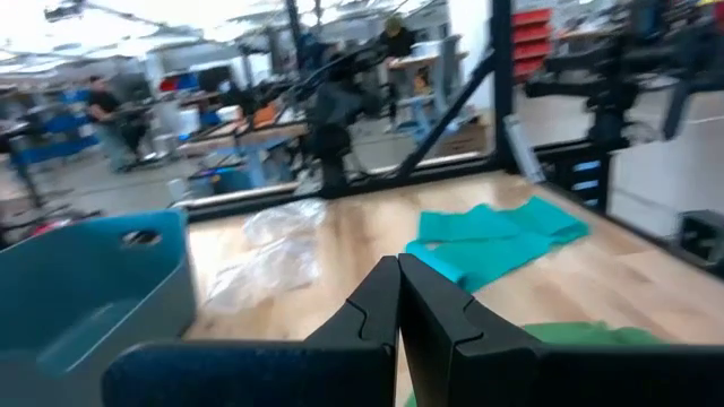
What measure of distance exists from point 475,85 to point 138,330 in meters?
0.673

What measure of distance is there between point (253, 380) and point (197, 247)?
665 millimetres

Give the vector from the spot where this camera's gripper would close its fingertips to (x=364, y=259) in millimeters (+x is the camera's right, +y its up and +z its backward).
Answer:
(-9, -53, -393)

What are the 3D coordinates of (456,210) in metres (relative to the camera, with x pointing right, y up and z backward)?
(0.154, -0.007, -0.612)

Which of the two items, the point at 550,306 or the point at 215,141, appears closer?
the point at 550,306

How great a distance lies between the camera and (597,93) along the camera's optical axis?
30.17 inches

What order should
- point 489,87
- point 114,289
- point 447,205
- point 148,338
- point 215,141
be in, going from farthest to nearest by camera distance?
point 215,141 → point 489,87 → point 447,205 → point 114,289 → point 148,338

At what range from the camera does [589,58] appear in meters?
0.737

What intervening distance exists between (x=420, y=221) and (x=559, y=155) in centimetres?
41.6

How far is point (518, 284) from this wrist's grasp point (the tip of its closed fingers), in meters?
0.339

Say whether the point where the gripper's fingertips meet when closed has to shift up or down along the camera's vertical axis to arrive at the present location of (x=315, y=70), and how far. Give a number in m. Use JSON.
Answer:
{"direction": "up", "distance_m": 0.248}

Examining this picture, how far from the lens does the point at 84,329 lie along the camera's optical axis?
439 mm

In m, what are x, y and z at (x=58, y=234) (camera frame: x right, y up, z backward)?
(-0.368, -0.034, -0.435)

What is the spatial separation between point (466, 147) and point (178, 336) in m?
3.403

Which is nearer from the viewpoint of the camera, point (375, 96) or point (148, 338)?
point (148, 338)

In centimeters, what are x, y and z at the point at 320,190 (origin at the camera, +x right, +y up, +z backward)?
(-9.0, 3.3, -75.8)

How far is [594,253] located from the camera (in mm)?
433

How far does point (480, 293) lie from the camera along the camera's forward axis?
396 millimetres

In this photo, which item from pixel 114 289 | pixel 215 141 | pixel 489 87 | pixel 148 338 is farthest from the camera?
pixel 215 141

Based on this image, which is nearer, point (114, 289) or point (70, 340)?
point (70, 340)

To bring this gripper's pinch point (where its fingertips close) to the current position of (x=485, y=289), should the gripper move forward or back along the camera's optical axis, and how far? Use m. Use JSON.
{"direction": "forward", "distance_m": 0.292}

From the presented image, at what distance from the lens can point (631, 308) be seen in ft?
1.118

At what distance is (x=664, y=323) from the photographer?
31.7 cm

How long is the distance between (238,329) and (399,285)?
1.203ft

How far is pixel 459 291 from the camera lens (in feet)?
0.256

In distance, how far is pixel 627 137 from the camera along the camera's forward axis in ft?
2.565

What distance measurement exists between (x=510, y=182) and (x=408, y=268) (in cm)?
67.2
